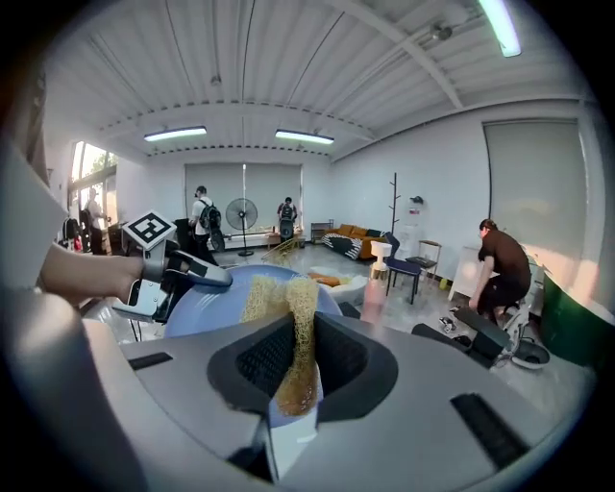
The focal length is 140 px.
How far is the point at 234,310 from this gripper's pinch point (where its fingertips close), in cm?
17.2

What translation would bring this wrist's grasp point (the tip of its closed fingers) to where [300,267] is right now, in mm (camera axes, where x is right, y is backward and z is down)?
(-110, -2638, 431)

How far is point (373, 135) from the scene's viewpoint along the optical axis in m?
2.612

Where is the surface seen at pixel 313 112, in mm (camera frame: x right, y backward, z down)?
(134, -2112, -2347)

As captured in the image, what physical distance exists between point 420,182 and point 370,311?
9.403ft

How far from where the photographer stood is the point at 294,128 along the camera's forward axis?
2.660 metres

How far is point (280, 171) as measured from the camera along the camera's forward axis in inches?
157.33

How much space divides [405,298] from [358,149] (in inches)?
141.57

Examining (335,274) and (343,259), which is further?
(343,259)

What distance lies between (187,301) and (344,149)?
4555mm

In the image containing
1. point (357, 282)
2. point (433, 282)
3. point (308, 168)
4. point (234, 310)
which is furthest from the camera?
point (308, 168)

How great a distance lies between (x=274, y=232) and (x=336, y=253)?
1.949m

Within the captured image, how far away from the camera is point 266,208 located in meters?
4.098

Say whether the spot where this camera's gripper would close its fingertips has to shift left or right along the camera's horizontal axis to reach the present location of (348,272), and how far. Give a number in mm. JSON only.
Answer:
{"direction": "right", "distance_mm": 748}

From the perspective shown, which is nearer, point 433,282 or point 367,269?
point 433,282

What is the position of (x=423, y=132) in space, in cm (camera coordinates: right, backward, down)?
(208.7, -178.5, -197.1)

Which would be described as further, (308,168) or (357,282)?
(308,168)

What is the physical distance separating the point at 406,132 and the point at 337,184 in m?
2.421

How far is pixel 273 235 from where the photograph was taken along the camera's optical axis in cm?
404.9

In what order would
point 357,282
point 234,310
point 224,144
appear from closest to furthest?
point 234,310 < point 357,282 < point 224,144

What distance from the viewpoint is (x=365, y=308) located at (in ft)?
0.963

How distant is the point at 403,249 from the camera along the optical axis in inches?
88.22

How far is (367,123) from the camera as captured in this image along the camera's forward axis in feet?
7.650

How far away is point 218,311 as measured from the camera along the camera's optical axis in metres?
0.206

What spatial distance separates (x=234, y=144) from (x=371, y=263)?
440.7 cm

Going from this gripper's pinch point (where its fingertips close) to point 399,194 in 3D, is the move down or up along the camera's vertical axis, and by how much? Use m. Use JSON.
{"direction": "up", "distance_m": 0.997}

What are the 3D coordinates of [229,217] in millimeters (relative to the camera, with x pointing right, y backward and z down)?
(-1855, -3227, -594)
